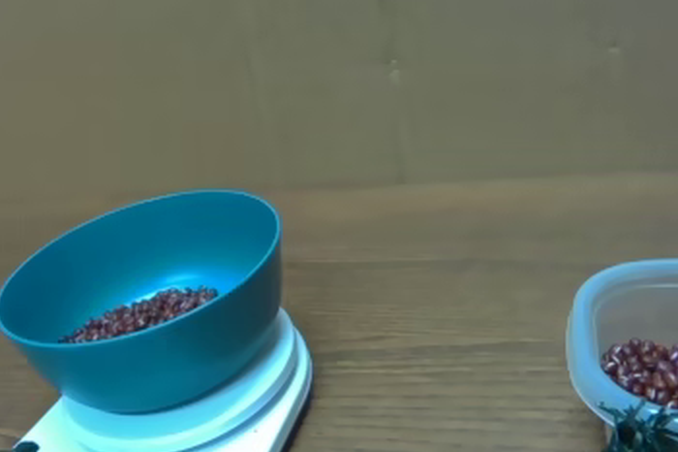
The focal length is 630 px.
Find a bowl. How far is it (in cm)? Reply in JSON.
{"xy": [192, 239], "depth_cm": 44.6}
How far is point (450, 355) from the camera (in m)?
0.40
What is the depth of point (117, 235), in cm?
44.0
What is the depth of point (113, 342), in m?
0.29
